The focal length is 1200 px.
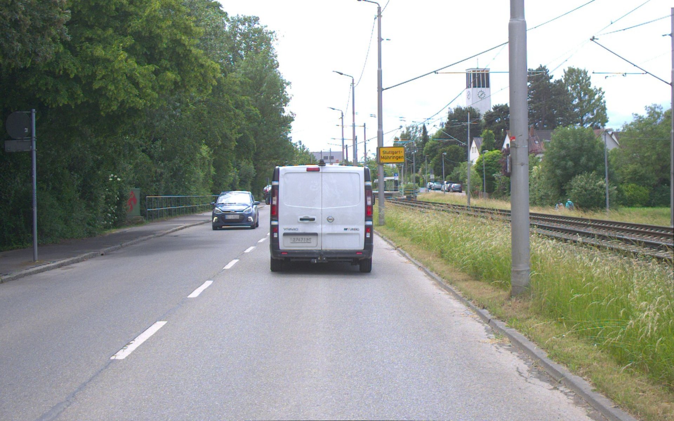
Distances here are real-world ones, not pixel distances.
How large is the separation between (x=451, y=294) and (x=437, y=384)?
28.1ft

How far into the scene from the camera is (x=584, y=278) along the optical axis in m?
12.3

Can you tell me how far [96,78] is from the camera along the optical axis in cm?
3015

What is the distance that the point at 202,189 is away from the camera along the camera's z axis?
243 ft

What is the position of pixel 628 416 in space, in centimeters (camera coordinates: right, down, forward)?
(199, 142, 816)

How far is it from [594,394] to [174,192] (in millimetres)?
58710

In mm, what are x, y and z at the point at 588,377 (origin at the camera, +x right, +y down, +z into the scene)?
(2042, 1371, 9673)

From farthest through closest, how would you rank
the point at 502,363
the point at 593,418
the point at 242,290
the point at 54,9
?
the point at 54,9 > the point at 242,290 > the point at 502,363 > the point at 593,418

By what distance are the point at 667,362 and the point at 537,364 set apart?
2.19m

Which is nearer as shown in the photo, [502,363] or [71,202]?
[502,363]

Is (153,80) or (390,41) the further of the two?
(390,41)

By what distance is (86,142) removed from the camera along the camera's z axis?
36.7m

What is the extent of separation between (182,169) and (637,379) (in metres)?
60.9

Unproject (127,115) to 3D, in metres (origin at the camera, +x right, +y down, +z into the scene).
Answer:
(-5.88, -2.57, 34.11)

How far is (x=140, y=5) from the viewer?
109 feet

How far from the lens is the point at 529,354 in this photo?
11543mm

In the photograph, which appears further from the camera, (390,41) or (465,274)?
(390,41)

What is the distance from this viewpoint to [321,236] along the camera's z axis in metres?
20.5

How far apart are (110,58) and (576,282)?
1981 centimetres

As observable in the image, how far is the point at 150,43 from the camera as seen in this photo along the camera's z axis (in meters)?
32.4

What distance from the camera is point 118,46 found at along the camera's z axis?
31210 mm

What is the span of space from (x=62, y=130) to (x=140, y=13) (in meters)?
4.43

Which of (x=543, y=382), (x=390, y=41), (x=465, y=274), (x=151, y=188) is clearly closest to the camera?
(x=543, y=382)
